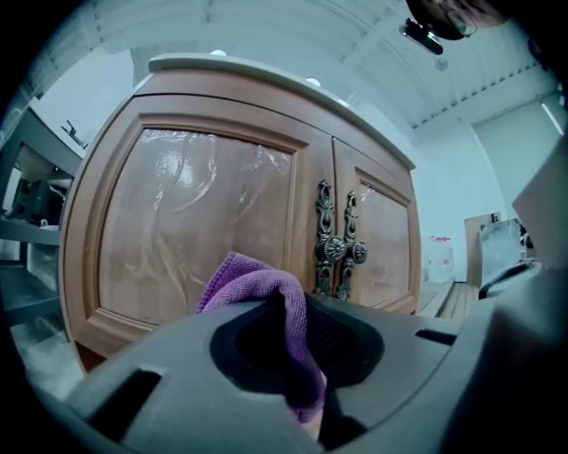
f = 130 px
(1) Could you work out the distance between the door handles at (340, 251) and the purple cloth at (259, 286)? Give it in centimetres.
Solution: 7 cm
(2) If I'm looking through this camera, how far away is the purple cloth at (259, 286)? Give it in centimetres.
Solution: 8 cm
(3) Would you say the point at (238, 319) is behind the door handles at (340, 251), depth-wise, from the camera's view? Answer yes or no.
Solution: no
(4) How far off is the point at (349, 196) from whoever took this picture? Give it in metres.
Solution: 0.15 m
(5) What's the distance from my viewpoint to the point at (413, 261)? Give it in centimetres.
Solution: 22 cm
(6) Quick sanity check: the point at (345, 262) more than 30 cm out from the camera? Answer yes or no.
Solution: no
